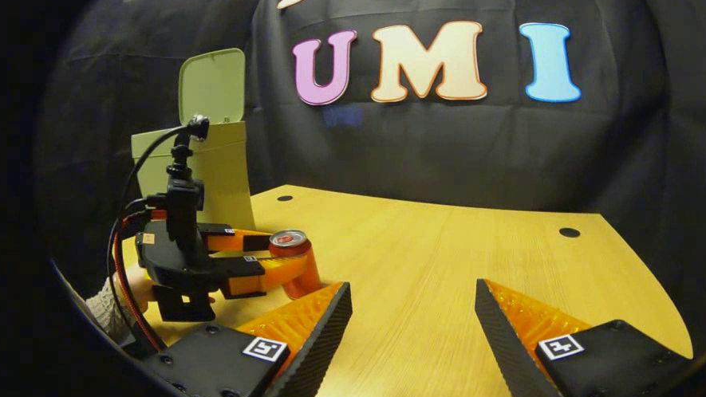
Give the depth of the point at [609, 185] relative to the camera. Answer in metres. 0.449 m
which one is more distant the point at [497, 145] or the point at [318, 48] The point at [318, 48]
Camera-wise, the point at [358, 333] or the point at [423, 133], which is closer? The point at [358, 333]
what is distance between the point at [381, 34] and the point at [318, 48]
Answer in metres. 0.250 m
What's the camera depth reading for the point at [386, 118], in metres? 0.735 m
What's the depth of the point at [381, 34] in this frame, in metres? 0.664 m
How far apart, point to point, are the point at [423, 133] and the point at [358, 333], in metres? 0.598 m
How far is the point at [497, 145] from the point at [386, 118], in metres? 0.331 m
